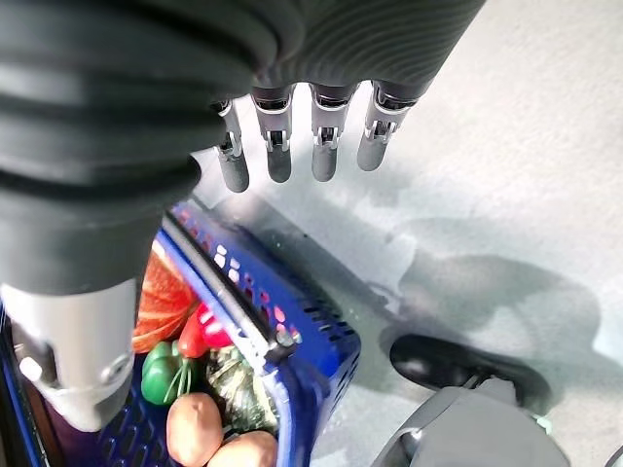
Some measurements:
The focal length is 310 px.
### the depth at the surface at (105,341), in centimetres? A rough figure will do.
7 cm

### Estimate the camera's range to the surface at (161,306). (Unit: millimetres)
421 mm

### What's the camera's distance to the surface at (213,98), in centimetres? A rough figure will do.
6 cm

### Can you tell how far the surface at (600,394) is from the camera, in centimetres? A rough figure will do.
42 cm

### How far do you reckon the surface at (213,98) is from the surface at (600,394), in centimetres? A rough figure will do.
62 cm

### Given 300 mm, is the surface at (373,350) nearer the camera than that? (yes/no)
no

